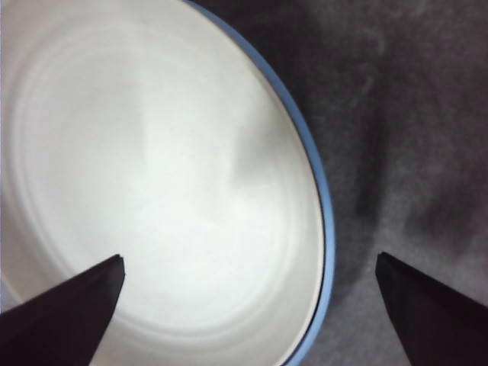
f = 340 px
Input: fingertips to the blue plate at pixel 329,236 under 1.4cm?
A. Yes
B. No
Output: B.
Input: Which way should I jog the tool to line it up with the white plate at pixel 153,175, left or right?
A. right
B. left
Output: B.
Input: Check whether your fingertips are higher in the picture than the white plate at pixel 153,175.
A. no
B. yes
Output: A.
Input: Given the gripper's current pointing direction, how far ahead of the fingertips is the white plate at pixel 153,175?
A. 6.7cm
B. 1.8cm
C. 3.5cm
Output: A.
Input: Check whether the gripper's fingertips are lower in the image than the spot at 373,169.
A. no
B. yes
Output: B.
